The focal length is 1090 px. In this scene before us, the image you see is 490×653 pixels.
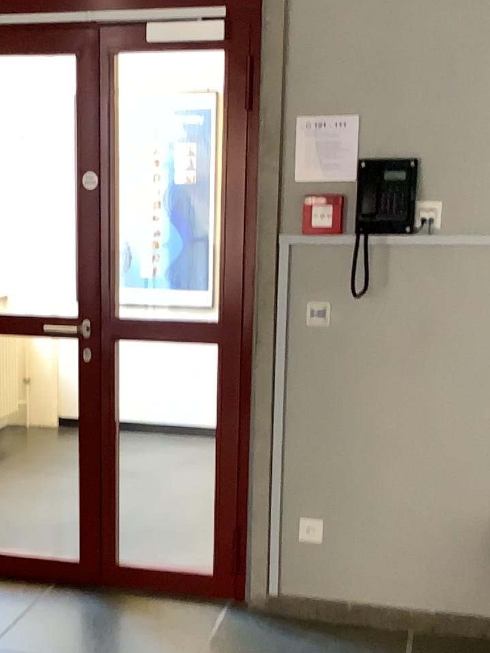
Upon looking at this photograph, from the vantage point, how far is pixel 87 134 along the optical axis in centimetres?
403

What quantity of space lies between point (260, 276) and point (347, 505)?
0.89 meters

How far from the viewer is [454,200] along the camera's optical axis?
3.77m

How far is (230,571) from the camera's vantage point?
4.15 m

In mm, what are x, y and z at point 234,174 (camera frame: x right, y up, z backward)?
(-38, 541, -3960)

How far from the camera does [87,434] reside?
412 cm

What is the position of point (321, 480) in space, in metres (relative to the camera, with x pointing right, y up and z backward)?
(0.28, -0.57, -3.99)

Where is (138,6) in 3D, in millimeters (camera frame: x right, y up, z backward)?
(-382, 1131, -3942)

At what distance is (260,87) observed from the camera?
386 centimetres

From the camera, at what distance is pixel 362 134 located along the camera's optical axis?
12.5 ft

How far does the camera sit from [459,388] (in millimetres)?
3839

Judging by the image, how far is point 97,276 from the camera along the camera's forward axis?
4.10 m

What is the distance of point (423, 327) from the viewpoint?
3852mm
